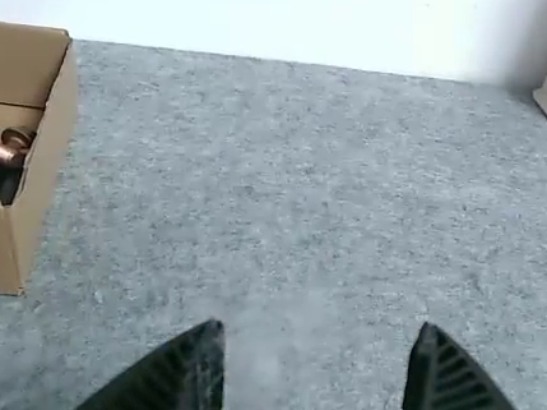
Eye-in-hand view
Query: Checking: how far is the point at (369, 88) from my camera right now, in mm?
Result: 452 millimetres
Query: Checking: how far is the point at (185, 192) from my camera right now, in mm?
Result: 318 millimetres
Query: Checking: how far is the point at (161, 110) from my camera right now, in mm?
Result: 379 millimetres
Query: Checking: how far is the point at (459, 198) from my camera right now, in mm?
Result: 357 millimetres
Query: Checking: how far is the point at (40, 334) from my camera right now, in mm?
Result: 232 millimetres
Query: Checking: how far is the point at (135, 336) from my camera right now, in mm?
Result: 238 millimetres
